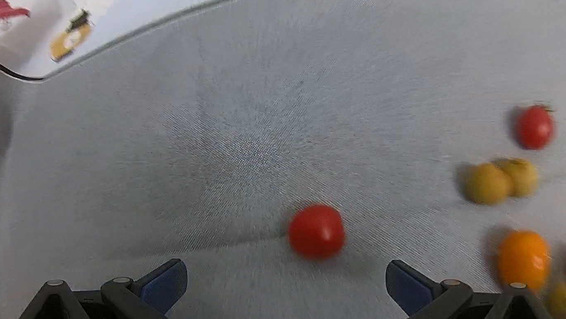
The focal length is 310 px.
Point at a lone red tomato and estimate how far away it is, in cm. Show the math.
Pixel: (316, 231)
Opposite edges: (288, 238), (344, 227)
Apparent span = √((344 − 288)² + (238 − 227)²) = 57 px
True span ≈ 3.0 cm
Distance from the camera = focal length × true span ÷ apparent span = 310 × 3.0 ÷ 57 = 16.3 cm
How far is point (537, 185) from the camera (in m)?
0.157
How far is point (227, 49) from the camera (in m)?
0.206
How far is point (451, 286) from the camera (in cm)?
9.0
